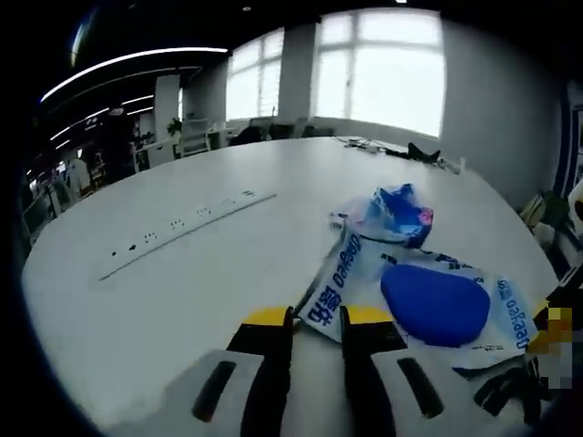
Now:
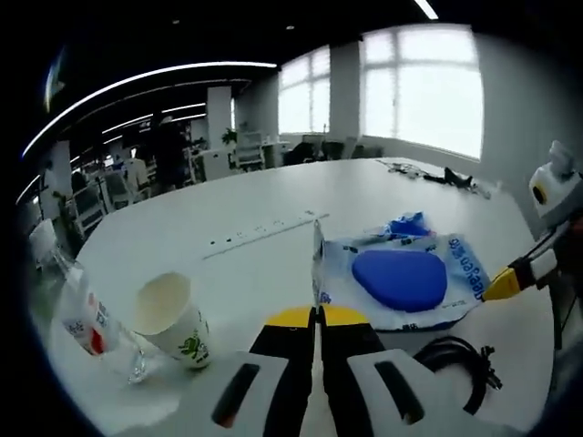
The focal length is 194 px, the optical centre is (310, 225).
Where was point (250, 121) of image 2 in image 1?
[198, 110]
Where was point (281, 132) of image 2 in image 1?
[228, 119]
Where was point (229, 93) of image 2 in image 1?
[177, 82]
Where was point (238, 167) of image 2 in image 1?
[182, 157]
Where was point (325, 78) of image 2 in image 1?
[277, 61]
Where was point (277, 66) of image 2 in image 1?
[228, 50]
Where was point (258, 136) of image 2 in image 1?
[204, 123]
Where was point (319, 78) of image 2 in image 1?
[270, 61]
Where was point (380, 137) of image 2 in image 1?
[332, 118]
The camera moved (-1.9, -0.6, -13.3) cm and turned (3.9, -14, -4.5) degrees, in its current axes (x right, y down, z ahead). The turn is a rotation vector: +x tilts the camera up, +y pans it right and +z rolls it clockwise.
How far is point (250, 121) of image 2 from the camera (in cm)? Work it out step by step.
Same point in image 1: (198, 110)
Lens distortion: too large to triangulate
Depth ≈ 501.1 cm
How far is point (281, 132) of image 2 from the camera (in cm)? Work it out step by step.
Same point in image 1: (228, 119)
Lens distortion: too large to triangulate
Depth ≈ 412.5 cm
